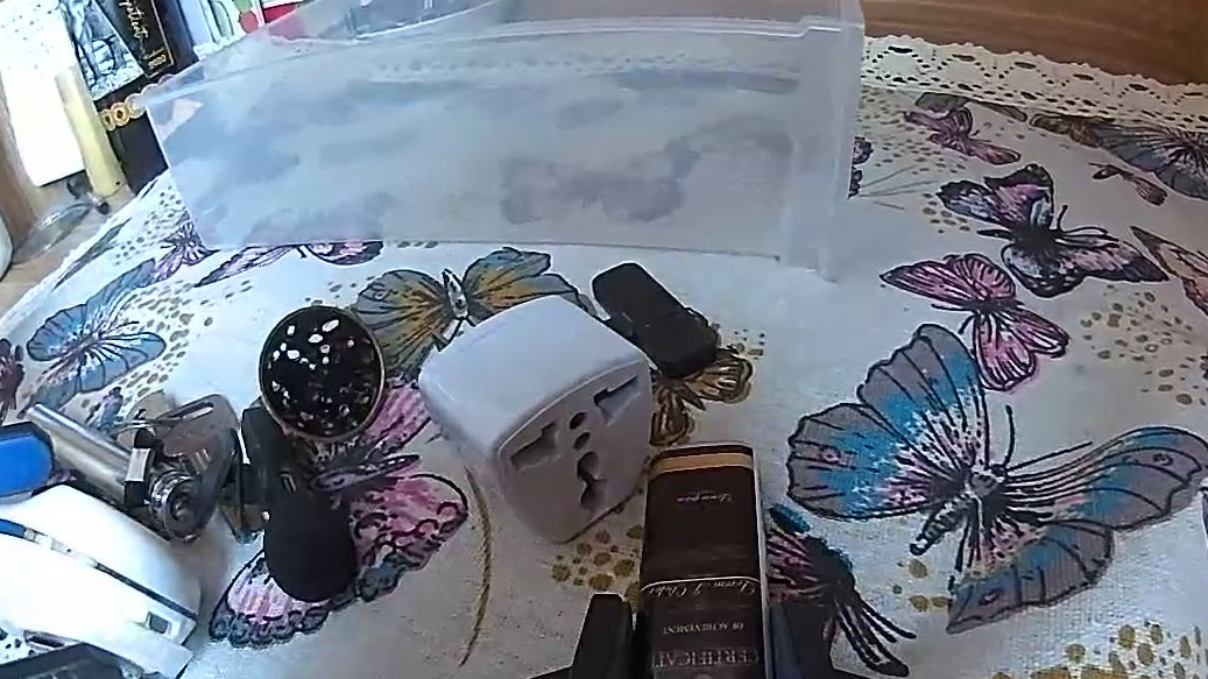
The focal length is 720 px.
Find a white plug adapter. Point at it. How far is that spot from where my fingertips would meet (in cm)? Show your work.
Where the fingertips would meet: at (701, 645), depth ≈ 12.9 cm
White plug adapter: at (539, 393), depth ≈ 12.1 cm
Forward = object depth − fingertip depth = 12.1 − 12.9 = -0.8 cm
Right of the fingertips ≈ -2.8 cm
Down from the fingertips ≈ -4.6 cm
Distance = √(forward² + right² + down²) = √((-0.8)² + (-2.8)² + (-4.6)²) = 5.4 cm
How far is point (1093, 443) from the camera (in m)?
0.149
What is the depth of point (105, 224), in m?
0.298
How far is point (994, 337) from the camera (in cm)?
18.1
